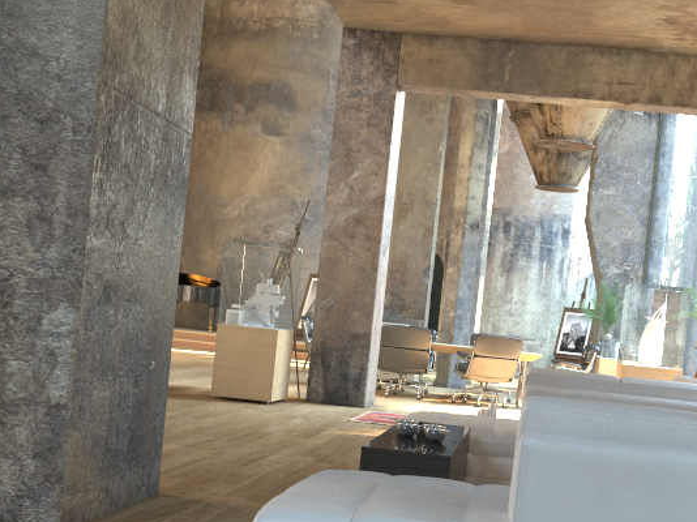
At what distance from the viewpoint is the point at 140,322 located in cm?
481

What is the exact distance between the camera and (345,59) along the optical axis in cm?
1197

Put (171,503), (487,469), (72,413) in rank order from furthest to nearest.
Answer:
(487,469) → (171,503) → (72,413)

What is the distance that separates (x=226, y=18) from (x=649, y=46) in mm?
16612

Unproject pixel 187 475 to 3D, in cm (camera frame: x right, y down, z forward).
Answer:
(-83, 110, 587)

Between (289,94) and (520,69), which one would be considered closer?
(520,69)

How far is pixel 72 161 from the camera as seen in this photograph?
4205mm

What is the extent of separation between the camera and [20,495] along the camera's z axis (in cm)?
415

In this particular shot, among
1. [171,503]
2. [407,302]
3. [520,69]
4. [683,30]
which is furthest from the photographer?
[407,302]

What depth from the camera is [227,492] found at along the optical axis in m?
5.44

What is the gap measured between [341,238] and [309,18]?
595 inches

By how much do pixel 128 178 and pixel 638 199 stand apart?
14230 millimetres

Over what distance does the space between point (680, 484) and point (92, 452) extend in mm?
2380

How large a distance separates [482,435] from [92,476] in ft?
8.13

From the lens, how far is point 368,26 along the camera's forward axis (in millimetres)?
11837

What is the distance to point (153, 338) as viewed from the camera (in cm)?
499

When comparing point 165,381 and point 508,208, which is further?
point 508,208

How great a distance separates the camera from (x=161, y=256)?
5.01 metres

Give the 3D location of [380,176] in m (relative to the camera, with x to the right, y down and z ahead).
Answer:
(0.33, -0.85, 11.84)

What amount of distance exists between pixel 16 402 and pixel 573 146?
13.1m

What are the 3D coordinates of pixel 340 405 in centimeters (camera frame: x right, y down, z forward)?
(-9, 149, 1174)

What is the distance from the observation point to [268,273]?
4492 centimetres

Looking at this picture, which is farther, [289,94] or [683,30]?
[289,94]
